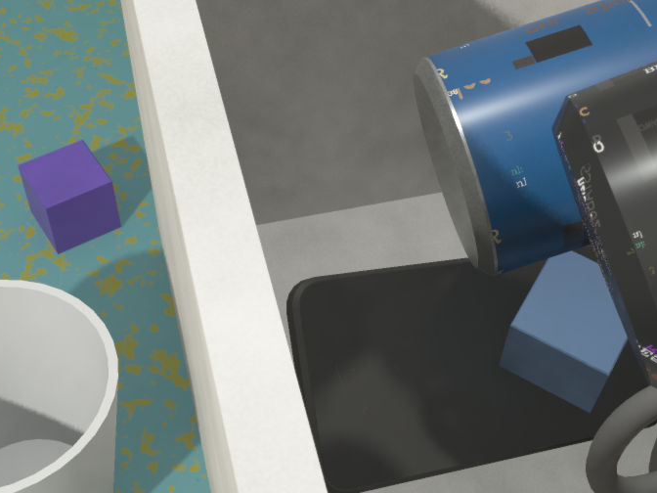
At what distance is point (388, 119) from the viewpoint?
0.499m

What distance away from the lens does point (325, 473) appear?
0.390m

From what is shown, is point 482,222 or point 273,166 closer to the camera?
point 482,222

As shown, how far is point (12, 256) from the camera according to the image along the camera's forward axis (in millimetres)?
521

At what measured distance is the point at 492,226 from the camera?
362mm

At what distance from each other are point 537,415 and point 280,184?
152mm

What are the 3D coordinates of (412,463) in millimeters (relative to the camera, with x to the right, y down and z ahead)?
(28, 72, 404)

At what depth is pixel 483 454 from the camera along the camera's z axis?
417 mm

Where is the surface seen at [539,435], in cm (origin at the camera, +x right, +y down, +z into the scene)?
(7.5, 6.7, 42.8)

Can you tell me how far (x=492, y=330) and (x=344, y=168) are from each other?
0.393ft

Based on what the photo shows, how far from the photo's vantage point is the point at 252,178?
506mm

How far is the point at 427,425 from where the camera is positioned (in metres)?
0.409

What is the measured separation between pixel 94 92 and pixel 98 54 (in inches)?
1.12

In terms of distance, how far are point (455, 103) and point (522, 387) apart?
0.119m

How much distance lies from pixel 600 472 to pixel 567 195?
92 mm

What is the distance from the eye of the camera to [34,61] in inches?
23.81

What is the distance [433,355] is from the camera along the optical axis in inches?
16.28

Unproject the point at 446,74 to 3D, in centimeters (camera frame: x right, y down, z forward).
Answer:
(3.6, -5.2, 36.7)

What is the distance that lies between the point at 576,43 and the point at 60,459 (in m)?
0.198
